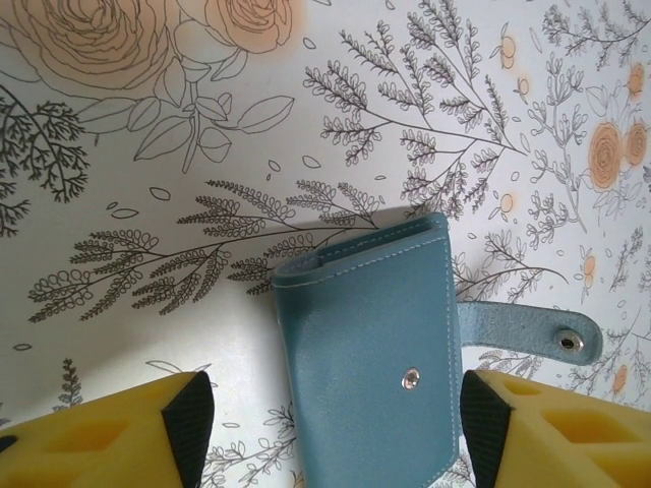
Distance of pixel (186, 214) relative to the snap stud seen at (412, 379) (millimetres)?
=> 98 millimetres
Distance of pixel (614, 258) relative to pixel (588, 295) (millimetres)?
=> 37 millimetres
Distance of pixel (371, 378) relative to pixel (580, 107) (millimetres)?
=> 188 millimetres
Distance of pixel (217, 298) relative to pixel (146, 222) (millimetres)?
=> 30 millimetres
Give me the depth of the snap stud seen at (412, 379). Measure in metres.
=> 0.146 metres
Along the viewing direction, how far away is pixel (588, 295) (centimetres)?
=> 24.2 centimetres
